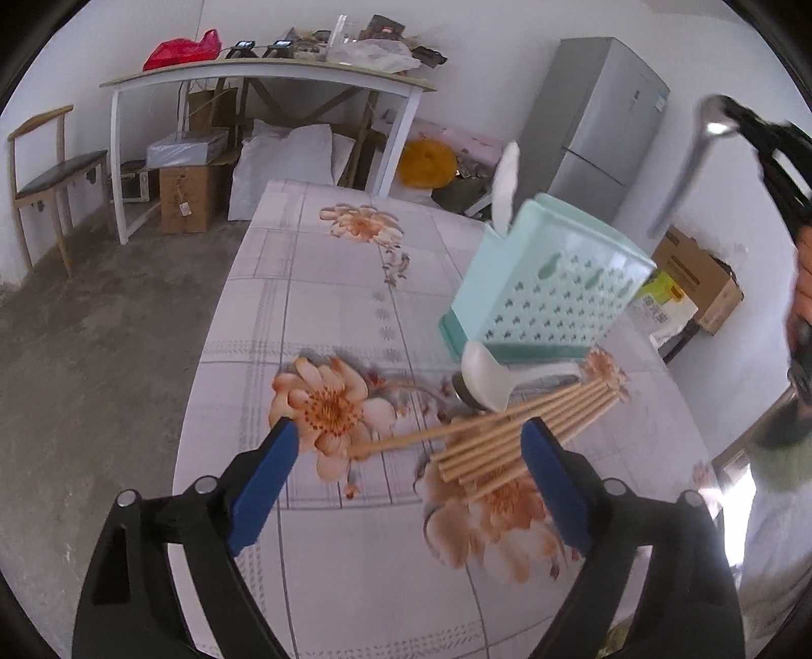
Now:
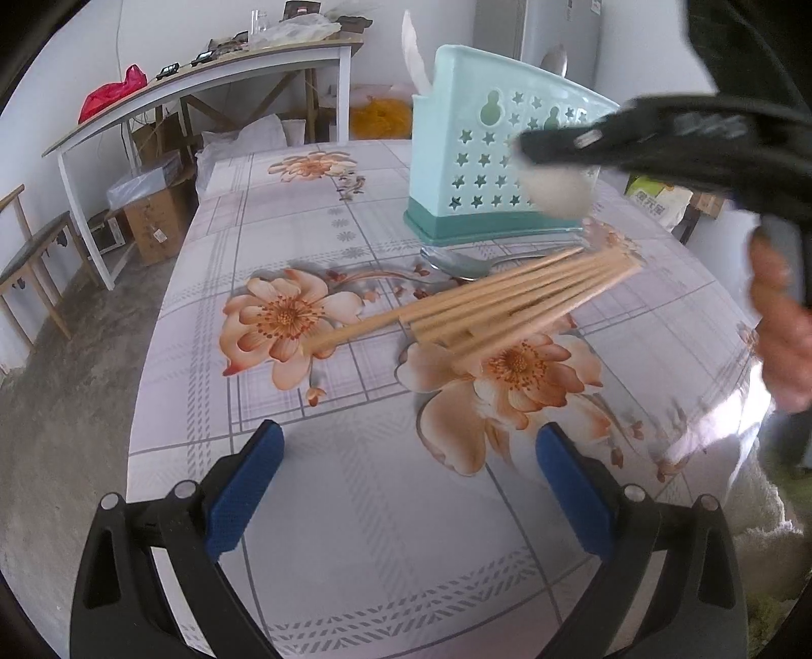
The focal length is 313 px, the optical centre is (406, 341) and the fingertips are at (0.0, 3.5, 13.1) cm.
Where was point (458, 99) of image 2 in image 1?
[526, 255]
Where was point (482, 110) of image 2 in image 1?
[542, 266]
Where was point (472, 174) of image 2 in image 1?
[512, 315]
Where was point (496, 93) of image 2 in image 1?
[559, 255]
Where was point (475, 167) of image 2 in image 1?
[517, 309]
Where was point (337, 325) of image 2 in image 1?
[374, 433]
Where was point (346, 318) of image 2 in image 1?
[381, 426]
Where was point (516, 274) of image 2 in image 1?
[521, 411]
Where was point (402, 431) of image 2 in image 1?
[412, 530]
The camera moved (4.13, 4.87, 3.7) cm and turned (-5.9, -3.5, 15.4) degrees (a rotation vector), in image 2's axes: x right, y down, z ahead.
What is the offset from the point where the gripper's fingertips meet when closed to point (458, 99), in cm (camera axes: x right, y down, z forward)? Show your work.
In image 1: (526, 255)
Lens distortion: too large to triangulate
Depth: about 14.6 cm
Right of the camera: about 3.1 cm
Down from the camera: about -14.7 cm
From the fingertips = (right, down, depth) - fingertips = (3.1, -14.7, 14.6) - (0.0, 3.5, 13.1) = (3.1, -18.2, 1.5) cm
If I closed now, would that point be between the fingertips? no
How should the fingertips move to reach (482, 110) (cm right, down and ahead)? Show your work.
In image 1: (542, 266)
Lens distortion: too large to triangulate
Depth: about 15.6 cm
Right of the camera: about 4.9 cm
Down from the camera: about -14.8 cm
From the fingertips = (right, down, depth) - fingertips = (4.9, -14.8, 15.6) - (0.0, 3.5, 13.1) = (4.9, -18.3, 2.5) cm
If I closed now, would that point be between the fingertips? no
